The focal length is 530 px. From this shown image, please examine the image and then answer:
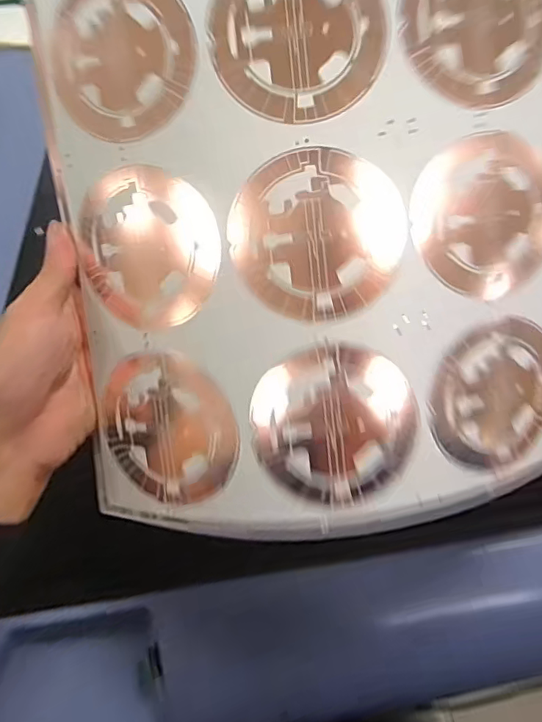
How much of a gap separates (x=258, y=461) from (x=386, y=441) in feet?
0.234

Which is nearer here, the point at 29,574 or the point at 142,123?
the point at 142,123

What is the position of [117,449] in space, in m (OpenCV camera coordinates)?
(-0.090, 0.044, 0.360)

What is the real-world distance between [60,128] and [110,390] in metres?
0.157

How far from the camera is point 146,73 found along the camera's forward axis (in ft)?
0.859

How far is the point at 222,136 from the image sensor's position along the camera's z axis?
0.861 feet

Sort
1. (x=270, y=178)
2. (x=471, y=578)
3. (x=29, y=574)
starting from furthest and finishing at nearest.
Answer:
1. (x=471, y=578)
2. (x=29, y=574)
3. (x=270, y=178)

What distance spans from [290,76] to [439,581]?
0.447m

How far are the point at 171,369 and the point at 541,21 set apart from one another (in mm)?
284

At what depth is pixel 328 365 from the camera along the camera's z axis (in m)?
0.304

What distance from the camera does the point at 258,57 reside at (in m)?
0.243

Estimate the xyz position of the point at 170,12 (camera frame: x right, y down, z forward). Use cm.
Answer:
(-5.3, -17.9, 24.2)

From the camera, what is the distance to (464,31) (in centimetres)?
23.7

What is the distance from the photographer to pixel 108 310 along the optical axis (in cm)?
32.5

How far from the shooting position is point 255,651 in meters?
0.489

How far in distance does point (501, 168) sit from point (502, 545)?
36.0 centimetres

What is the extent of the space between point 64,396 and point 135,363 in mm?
42

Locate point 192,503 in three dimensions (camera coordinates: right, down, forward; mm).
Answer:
(-42, 72, 346)

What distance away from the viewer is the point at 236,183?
0.271 meters

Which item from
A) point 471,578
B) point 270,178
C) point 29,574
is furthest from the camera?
point 471,578

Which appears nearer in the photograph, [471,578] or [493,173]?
[493,173]

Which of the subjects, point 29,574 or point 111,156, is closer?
point 111,156

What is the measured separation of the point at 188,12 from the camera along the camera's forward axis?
23.9 cm
